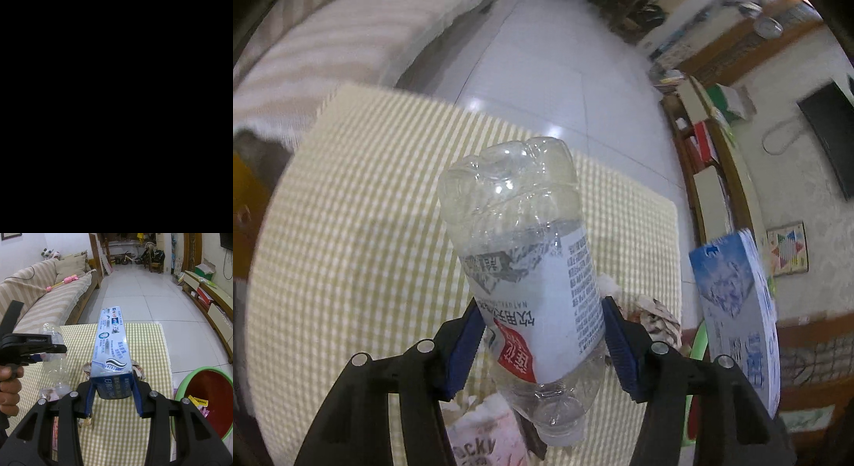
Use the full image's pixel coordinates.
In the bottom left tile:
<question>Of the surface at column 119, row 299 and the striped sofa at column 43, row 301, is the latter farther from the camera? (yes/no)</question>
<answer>no</answer>
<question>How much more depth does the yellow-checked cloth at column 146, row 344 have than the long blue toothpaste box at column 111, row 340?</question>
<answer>21.0 cm</answer>
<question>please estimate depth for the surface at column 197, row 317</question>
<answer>105.0 cm</answer>
